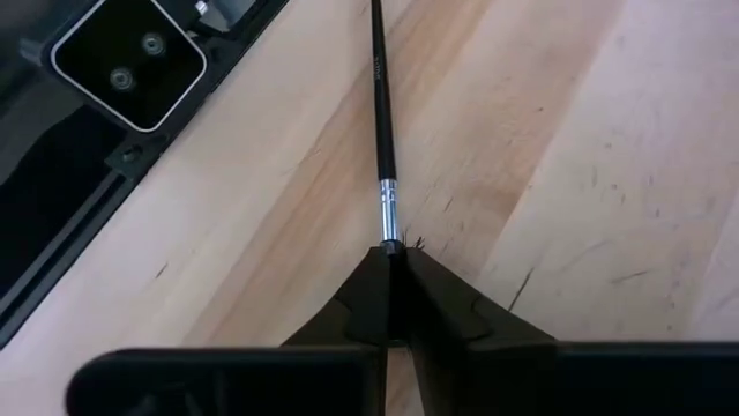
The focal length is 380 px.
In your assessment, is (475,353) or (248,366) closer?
(248,366)

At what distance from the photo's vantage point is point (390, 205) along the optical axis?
12.5cm

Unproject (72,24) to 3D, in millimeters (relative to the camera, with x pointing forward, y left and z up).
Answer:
(122, 97, 59)

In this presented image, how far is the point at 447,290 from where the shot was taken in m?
0.078

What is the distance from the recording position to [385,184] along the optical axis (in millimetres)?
129

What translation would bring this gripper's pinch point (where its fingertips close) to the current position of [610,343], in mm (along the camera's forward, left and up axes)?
(-73, -13, 5)

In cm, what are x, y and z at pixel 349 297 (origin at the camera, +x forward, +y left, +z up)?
(7.5, 0.4, -1.8)

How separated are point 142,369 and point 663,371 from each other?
1.95 inches

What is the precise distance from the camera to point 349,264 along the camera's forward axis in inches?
4.79

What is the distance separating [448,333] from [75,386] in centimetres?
5.2

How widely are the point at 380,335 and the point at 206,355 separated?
32 millimetres

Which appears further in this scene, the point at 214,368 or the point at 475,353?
the point at 475,353

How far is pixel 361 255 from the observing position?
123mm

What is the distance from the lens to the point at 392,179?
5.10 inches

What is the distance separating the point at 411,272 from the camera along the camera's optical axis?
9.0cm

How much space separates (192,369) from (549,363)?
0.112ft

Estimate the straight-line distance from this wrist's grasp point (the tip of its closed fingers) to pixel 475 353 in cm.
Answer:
5.4

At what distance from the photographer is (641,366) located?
3.6 centimetres

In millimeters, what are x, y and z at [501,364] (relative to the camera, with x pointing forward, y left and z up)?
(47, -17, -20)

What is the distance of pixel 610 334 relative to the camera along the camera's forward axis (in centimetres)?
9.4

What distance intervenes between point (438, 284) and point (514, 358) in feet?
0.121

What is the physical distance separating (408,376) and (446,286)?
37 mm
